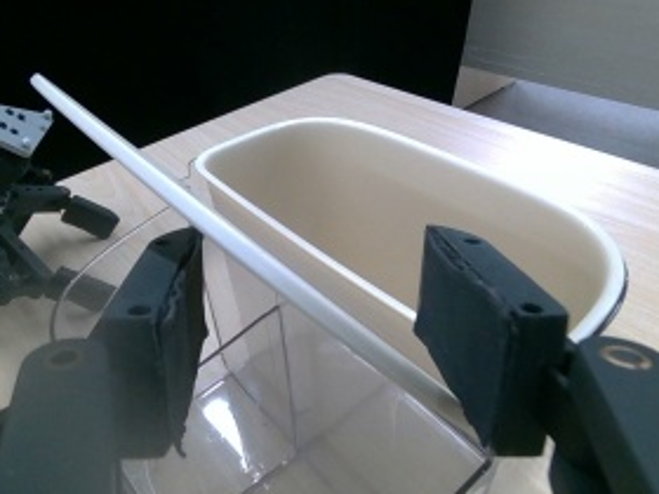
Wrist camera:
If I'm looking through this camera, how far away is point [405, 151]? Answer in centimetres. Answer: ~22.1cm
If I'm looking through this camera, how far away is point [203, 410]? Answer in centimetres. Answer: ~27.9cm
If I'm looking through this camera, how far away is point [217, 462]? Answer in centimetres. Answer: ~25.5cm
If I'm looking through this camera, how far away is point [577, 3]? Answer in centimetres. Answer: ~157.4cm
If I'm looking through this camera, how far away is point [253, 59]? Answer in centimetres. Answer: ~92.9cm
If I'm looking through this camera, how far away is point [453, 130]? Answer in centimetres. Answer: ~53.3cm
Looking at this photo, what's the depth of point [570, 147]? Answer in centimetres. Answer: ~49.5cm
